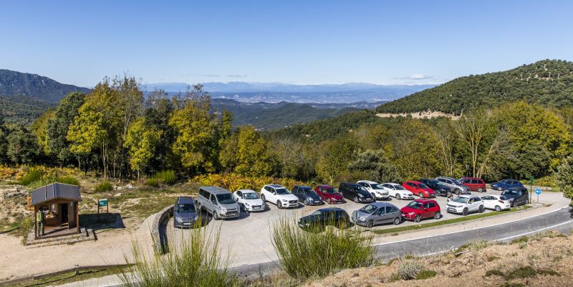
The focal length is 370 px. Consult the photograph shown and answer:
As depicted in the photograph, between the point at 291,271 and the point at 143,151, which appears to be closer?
the point at 291,271

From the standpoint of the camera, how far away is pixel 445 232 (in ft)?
71.5

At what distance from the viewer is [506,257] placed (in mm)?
11555

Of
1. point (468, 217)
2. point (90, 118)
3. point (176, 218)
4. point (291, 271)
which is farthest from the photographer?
point (90, 118)

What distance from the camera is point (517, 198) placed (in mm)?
30500

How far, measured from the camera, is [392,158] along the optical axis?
180ft

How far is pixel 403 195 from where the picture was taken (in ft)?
103

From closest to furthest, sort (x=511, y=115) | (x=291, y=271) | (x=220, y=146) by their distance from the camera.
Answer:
(x=291, y=271) < (x=220, y=146) < (x=511, y=115)

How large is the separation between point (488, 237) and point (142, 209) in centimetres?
2150

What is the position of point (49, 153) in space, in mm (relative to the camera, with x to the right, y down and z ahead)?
(-26655, 1169, 41219)

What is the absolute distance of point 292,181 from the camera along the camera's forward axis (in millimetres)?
38719

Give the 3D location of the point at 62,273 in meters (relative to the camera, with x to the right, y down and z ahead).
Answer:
(-8.63, 4.98, 14.11)

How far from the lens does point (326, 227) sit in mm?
10406

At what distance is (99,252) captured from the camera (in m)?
16.8

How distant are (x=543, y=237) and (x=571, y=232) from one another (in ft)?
12.1

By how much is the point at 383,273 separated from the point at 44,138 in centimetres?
4526

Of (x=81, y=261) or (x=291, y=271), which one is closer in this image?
(x=291, y=271)

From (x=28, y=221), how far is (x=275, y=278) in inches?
636

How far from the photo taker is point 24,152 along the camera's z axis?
39531 millimetres

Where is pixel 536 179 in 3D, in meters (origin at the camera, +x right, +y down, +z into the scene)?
(34.09, 4.84, 50.00)

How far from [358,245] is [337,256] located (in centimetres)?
72

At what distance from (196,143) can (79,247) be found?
2385 centimetres

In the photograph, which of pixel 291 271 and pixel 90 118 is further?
pixel 90 118
